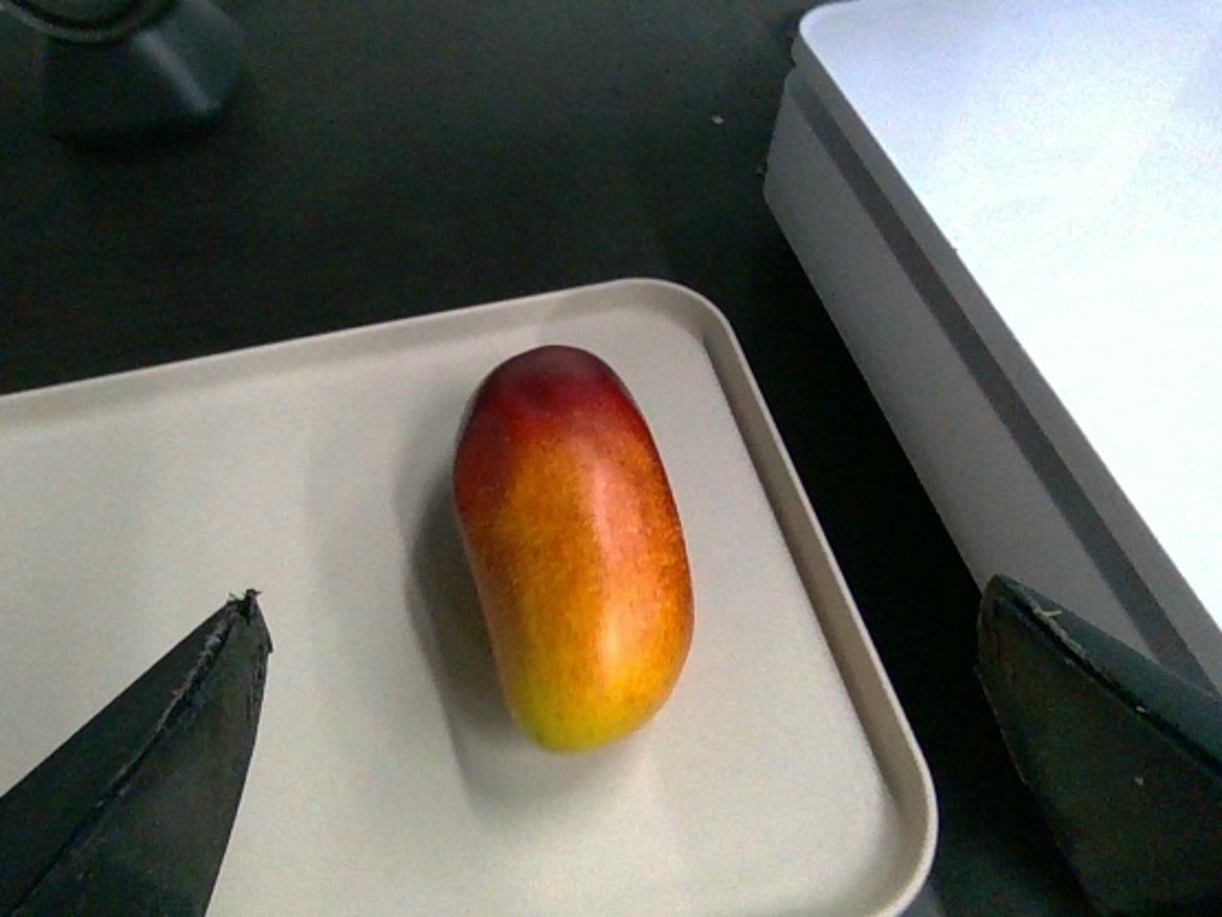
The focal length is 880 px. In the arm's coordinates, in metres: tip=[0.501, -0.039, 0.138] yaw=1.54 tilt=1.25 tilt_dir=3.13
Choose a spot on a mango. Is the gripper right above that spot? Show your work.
Mango: pixel (574, 546)
Going straight down, the gripper lands at: (616, 908)
Error right in the picture: about -0.005 m
Error up in the picture: about 0.068 m
Picture right, in the arm's axes = (cos(yaw), sin(yaw)) = (cos(1.54), sin(1.54)) = (0.031, 1.000)
Picture up, in the arm's axes = (-sin(yaw), cos(yaw)) = (-1.000, 0.031)
Move = error right * picture right + error up * picture up = -0.005 * (0.031, 1.000) + 0.068 * (-1.000, 0.031) = (-0.068, -0.003) m
New position = tip + move = (0.501, -0.039) + (-0.068, -0.003) = (0.433, -0.042) m
Distance to move = sqrt((-0.068)^2 + (-0.003)^2) = 0.068 m
Lined up (within 0.02 m)? 0.068 >= 0.02, so no
